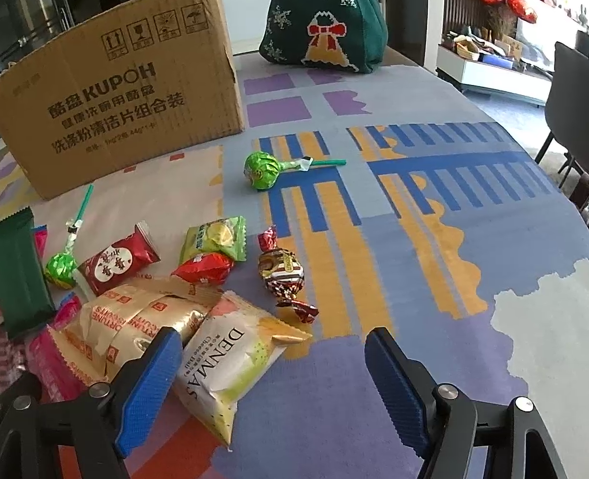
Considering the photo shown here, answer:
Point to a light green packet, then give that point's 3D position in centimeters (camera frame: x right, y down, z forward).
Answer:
(217, 238), at (-4.3, -0.1, 16.2)

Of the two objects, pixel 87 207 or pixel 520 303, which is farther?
pixel 87 207

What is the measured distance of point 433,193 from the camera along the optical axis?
0.196m

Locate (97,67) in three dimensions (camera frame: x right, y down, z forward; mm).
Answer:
(-148, -135, 161)

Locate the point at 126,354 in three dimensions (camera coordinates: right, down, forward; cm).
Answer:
(-6.4, 4.4, 9.5)

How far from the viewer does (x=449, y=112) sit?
0.277 meters

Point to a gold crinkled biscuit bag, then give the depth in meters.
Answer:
(135, 322), 0.107 meters

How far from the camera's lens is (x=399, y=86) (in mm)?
320

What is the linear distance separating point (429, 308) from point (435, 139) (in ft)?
0.565

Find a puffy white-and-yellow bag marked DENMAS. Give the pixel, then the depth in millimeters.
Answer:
[231, 365], 103 millimeters

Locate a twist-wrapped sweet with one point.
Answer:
(284, 276)

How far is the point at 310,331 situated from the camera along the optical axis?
0.139 m

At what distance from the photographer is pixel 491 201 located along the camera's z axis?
18.8 centimetres

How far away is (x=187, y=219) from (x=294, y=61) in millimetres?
305

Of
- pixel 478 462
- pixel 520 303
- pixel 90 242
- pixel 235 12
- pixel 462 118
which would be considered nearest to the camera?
pixel 478 462

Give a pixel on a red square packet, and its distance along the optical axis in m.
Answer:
(121, 264), 0.152 m

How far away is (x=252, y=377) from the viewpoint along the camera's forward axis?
0.106 meters

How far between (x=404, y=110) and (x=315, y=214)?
0.599 feet

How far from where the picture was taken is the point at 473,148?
23.1 cm

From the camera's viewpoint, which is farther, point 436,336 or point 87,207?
point 87,207

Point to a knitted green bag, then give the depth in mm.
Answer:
(322, 15), 289 mm

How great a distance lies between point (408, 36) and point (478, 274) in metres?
3.386

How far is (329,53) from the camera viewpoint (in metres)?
0.321
